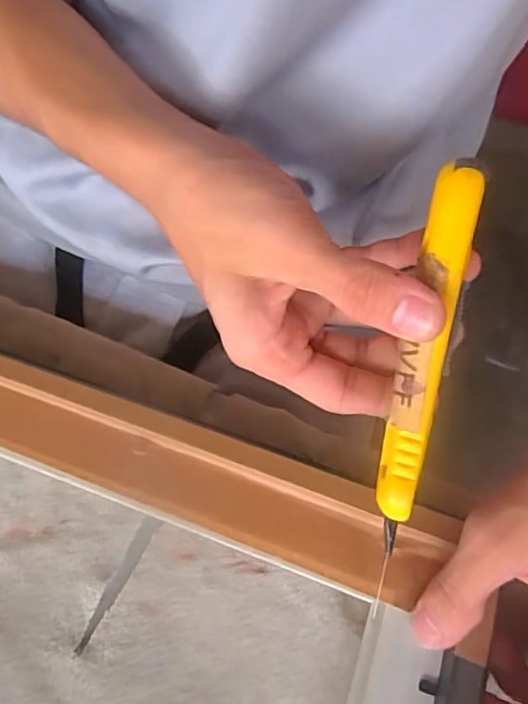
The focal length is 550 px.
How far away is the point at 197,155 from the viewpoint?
189 millimetres

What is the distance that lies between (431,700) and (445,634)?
2.7 centimetres

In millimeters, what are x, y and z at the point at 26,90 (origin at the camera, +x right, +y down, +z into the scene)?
(-100, -111, 232)

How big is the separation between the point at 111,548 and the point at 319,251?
0.170 metres

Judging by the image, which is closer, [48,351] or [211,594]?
[211,594]

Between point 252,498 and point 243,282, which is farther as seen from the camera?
point 252,498

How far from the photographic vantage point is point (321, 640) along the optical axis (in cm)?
23.4

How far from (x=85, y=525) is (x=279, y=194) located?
179 mm

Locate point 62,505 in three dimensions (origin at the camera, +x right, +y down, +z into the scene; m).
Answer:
(-0.097, 0.074, 0.263)

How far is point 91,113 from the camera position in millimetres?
211

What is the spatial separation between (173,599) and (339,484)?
91mm

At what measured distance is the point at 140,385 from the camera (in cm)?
29.5

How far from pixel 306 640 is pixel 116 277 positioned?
0.723 feet

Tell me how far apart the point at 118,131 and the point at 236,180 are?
0.182 feet

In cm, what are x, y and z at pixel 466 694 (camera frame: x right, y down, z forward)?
(7.4, 12.5, 20.0)

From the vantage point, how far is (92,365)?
29.8cm

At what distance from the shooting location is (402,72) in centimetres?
21.4

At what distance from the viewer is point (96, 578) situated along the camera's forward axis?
24.9 centimetres

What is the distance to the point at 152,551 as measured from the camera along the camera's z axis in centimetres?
25.4

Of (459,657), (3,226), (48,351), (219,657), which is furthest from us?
(3,226)

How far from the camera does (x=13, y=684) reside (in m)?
0.230

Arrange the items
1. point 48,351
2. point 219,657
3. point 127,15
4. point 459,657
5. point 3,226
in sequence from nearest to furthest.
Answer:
point 459,657 < point 219,657 < point 127,15 < point 48,351 < point 3,226

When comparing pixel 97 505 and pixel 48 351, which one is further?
pixel 48 351
